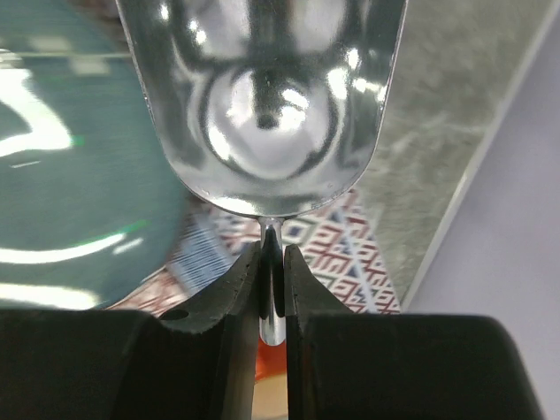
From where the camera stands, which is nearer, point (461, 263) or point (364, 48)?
point (364, 48)

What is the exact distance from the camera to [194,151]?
0.108m

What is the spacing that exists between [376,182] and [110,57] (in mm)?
174

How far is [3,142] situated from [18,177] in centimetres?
2.0

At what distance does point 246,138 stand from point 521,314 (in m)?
0.246

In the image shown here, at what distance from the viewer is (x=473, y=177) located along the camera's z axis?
0.839 ft

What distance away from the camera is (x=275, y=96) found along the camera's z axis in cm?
9.8

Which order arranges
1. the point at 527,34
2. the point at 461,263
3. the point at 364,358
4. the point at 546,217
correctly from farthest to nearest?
the point at 461,263 > the point at 546,217 > the point at 527,34 > the point at 364,358

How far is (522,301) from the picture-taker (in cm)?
24.0

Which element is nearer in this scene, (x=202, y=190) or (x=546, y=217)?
(x=202, y=190)

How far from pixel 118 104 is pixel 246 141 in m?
0.098

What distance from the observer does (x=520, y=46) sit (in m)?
0.205

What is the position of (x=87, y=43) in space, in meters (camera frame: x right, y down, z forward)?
(-0.083, -0.071, 0.149)

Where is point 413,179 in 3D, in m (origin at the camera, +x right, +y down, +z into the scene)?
(0.096, -0.022, 0.247)

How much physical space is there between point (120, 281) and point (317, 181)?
0.165 metres

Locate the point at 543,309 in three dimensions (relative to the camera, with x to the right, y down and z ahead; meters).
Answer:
(0.175, 0.066, 0.225)

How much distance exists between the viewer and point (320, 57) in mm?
94

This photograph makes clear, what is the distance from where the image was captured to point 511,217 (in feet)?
0.821

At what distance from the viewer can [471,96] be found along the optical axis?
0.218 meters

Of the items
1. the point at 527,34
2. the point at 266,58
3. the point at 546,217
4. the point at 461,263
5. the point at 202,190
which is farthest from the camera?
the point at 461,263

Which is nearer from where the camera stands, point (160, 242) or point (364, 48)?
point (364, 48)

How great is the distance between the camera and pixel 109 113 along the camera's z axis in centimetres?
17.1

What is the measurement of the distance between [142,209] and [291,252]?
0.111m
